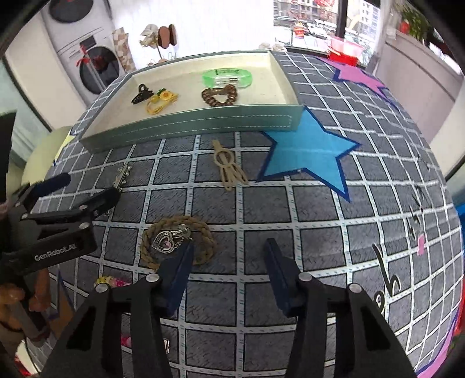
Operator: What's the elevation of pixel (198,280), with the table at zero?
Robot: 0.0 centimetres
